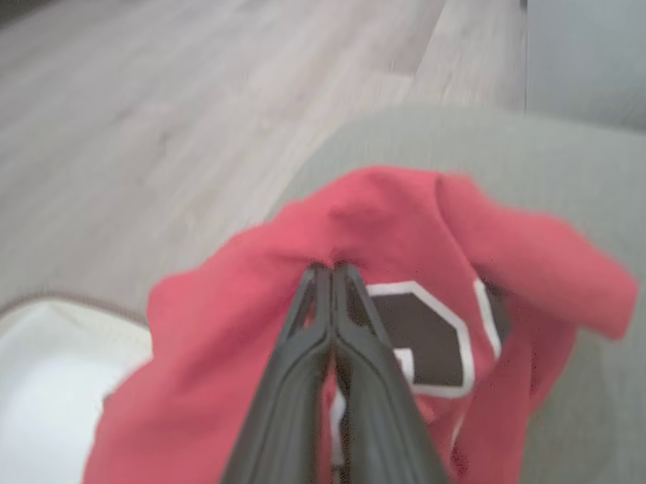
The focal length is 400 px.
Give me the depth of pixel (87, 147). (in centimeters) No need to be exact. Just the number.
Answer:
93
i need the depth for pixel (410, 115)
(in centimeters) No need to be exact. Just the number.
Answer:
32
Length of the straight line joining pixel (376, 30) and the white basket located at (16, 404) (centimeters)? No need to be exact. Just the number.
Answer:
135
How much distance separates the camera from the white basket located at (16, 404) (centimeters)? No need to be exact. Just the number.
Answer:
46
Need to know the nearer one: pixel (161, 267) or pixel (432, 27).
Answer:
pixel (161, 267)
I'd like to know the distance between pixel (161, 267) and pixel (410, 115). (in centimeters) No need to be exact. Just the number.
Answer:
53
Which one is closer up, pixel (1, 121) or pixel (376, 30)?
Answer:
pixel (1, 121)
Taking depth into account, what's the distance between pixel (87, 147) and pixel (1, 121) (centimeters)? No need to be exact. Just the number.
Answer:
31
